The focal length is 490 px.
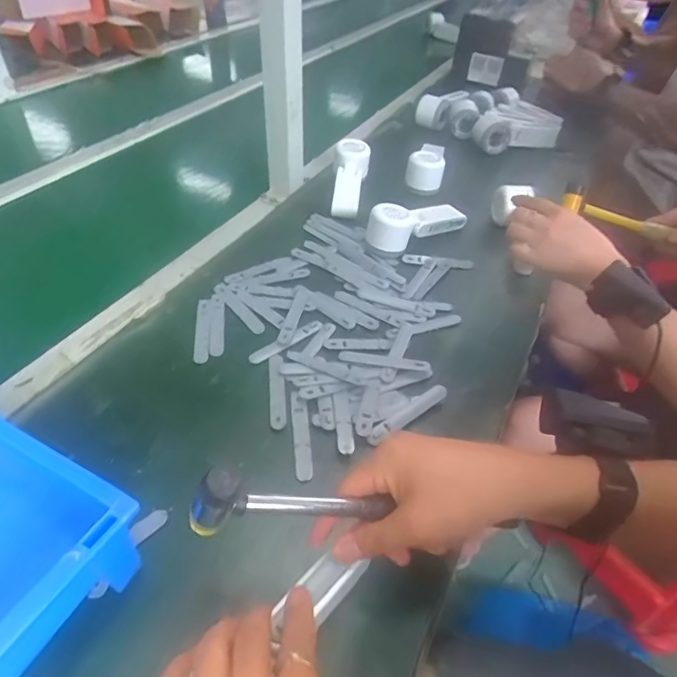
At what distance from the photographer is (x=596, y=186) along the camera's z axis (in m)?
1.193

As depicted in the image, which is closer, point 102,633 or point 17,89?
point 102,633

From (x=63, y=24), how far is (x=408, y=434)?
157.8 centimetres

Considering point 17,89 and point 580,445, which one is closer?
point 580,445

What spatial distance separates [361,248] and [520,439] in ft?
1.250

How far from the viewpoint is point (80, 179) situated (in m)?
1.007

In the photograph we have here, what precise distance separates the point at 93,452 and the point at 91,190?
0.790m

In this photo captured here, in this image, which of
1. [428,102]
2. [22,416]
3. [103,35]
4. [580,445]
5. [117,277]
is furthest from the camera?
[103,35]

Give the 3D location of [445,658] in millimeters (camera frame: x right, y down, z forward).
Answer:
(92, 277, 422)

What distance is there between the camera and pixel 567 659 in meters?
0.417

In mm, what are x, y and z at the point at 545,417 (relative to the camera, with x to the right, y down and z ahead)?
(149, 57, 349)

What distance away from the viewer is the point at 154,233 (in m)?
1.103

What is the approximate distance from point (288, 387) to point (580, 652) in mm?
348

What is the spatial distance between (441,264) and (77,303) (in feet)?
2.727

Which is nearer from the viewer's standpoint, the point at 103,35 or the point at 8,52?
the point at 8,52

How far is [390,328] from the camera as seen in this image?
55.9cm

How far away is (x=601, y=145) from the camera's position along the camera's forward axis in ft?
3.429

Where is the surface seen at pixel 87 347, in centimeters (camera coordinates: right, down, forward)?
(-26.5, 1.0, 51.4)

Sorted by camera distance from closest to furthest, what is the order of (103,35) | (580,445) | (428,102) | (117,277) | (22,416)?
(580,445) < (22,416) < (428,102) < (117,277) < (103,35)

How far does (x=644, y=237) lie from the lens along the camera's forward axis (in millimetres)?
699

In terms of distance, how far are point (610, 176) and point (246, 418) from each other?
1.125 metres

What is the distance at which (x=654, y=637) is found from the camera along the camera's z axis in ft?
3.209

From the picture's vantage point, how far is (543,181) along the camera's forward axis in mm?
1079
